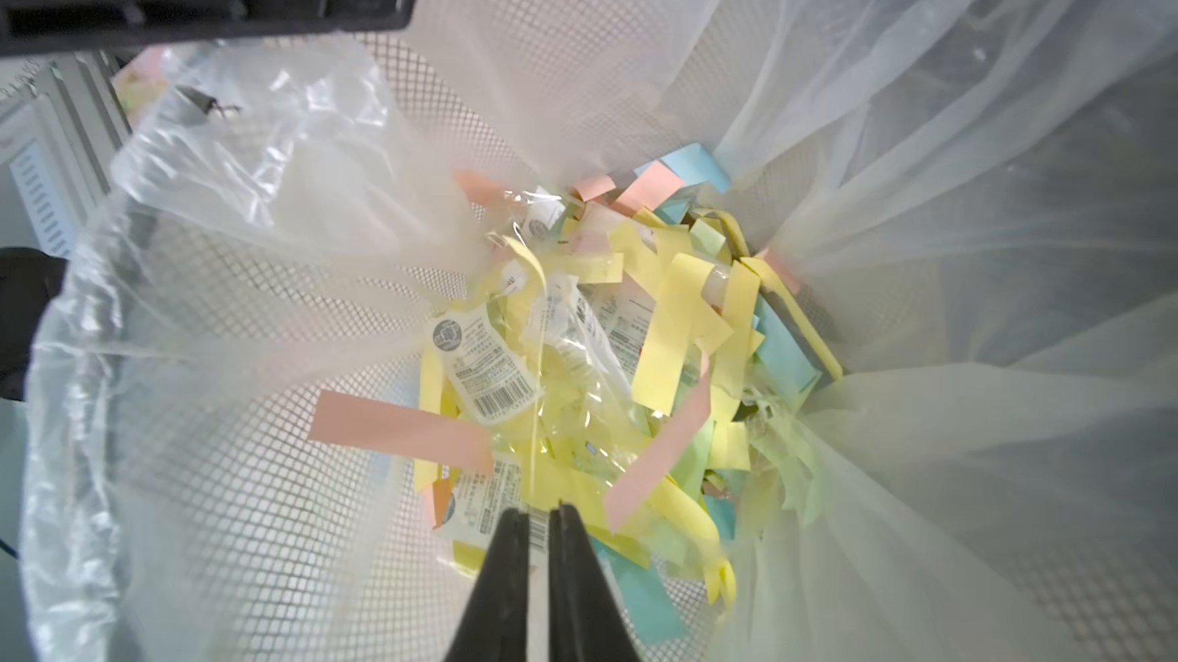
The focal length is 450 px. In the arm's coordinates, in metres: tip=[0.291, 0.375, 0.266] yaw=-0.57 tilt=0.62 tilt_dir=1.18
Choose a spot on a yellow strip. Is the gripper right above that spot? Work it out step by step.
Yellow strip: pixel (665, 346)
Going straight down, the gripper lands at: (566, 434)
Gap right in the image ≈ 0.046 m
Gap up in the image ≈ 0.036 m
Image right, in the arm's axes = (cos(yaw), sin(yaw)) = (cos(-0.57), sin(-0.57)) = (0.842, -0.540)
Image up, in the arm's axes = (-sin(yaw), cos(yaw)) = (0.540, 0.842)
Move = gap right × image right + gap up × image up = 0.046 × (0.842, -0.540) + 0.036 × (0.540, 0.842) = (0.058, 0.005) m
Target = tip + move = (0.291, 0.375) + (0.058, 0.005) = (0.349, 0.380) m
Length of the move = √(0.058² + 0.005²) = 0.058 m
Lined up (within 0.02 m)? 0.058 ≥ 0.02, so no
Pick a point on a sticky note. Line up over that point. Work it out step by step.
Sticky note: pixel (647, 605)
Going straight down, the gripper lands at: (566, 434)
Gap right in the image ≈ 0.034 m
Gap up in the image ≈ -0.064 m
Image right, in the arm's axes = (cos(yaw), sin(yaw)) = (cos(-0.57), sin(-0.57)) = (0.842, -0.540)
Image up, in the arm's axes = (-sin(yaw), cos(yaw)) = (0.540, 0.842)
Move = gap right × image right + gap up × image up = 0.034 × (0.842, -0.540) + (-0.064) × (0.540, 0.842) = (-0.006, -0.072) m
Target = tip + move = (0.291, 0.375) + (-0.006, -0.072) = (0.285, 0.303) m
Length of the move = √((-0.006)² + (-0.072)²) = 0.072 m
Lined up before moving (within 0.02 m)? 0.072 ≥ 0.02, so no
